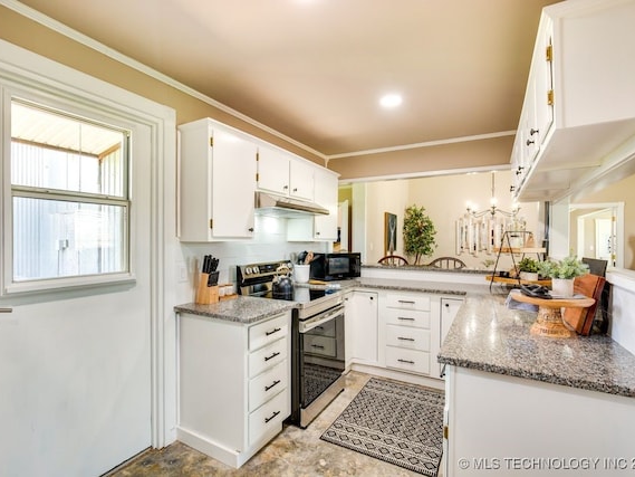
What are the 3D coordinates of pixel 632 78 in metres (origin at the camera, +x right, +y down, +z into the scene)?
(0.99, -0.50, 1.07)

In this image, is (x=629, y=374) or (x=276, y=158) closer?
(x=629, y=374)

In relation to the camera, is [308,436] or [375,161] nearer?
[308,436]

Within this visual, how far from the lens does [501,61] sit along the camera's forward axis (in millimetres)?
1987

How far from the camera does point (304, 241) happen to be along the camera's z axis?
3.55 m

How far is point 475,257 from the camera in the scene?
6.50 meters

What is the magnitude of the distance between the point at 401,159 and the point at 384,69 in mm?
1754

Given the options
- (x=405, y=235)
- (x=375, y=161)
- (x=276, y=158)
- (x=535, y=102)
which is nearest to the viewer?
(x=535, y=102)

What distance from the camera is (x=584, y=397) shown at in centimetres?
111

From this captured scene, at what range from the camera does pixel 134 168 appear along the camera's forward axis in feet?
6.53

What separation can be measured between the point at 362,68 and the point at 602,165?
1.35 m

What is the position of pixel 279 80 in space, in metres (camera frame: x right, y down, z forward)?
(-0.26, -1.06, 2.20)

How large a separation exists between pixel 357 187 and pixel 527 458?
3375 mm

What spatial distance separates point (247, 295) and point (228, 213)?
74cm

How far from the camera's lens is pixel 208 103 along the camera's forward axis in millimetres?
2471

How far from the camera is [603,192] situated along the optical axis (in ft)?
6.38

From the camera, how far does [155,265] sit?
2084 millimetres

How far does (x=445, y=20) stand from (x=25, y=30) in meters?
2.00

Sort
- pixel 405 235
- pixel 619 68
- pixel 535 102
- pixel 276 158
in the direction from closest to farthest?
pixel 619 68 < pixel 535 102 < pixel 276 158 < pixel 405 235

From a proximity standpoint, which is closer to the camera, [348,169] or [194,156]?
[194,156]

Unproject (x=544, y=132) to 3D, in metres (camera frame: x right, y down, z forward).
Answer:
(0.91, -0.43, 1.36)

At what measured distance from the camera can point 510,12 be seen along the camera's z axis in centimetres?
155

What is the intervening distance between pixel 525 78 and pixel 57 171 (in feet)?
9.22
